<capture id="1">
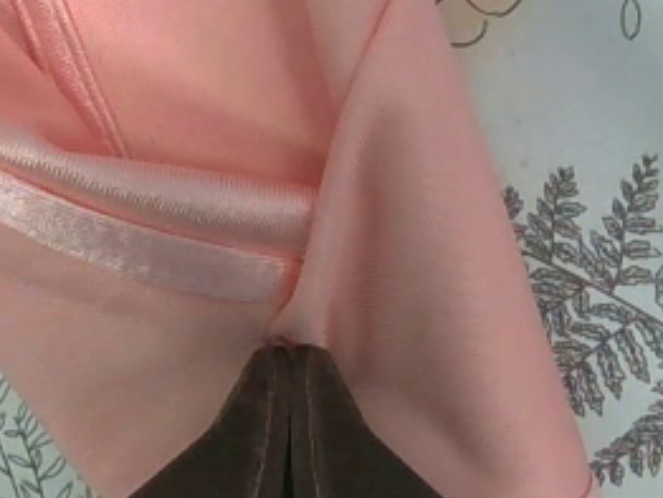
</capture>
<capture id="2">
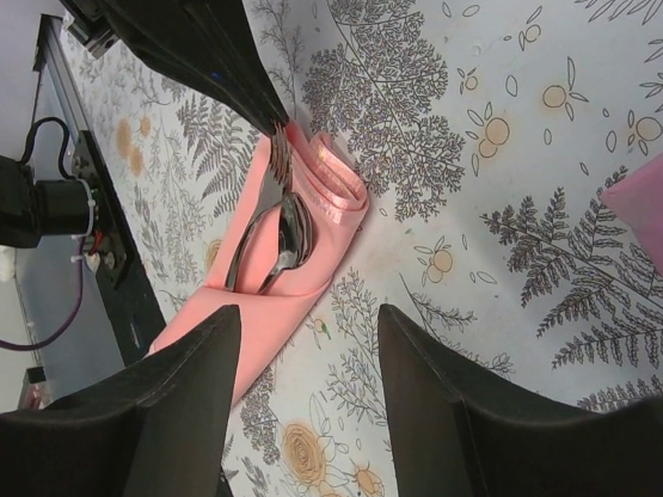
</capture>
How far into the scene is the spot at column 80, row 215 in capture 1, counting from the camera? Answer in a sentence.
The distance between the camera and the spot at column 80, row 215 in capture 1 comes out to 13.4 cm.

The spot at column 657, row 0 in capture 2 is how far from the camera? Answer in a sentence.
The distance from the camera to the spot at column 657, row 0 in capture 2 is 15.4 cm.

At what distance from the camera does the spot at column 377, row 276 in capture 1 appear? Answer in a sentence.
The spot at column 377, row 276 in capture 1 lies at roughly 13.6 cm from the camera.

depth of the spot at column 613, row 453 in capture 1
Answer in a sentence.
The distance between the lens and the spot at column 613, row 453 in capture 1 is 15.5 cm.

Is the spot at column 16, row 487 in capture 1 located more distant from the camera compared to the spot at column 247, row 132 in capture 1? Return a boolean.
True

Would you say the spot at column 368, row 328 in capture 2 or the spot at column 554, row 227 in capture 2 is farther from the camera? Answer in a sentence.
Of the spot at column 368, row 328 in capture 2 and the spot at column 554, row 227 in capture 2, the one sitting further away is the spot at column 368, row 328 in capture 2.

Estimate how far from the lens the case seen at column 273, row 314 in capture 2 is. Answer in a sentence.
The camera sees the case seen at column 273, row 314 in capture 2 at a depth of 27.9 cm.

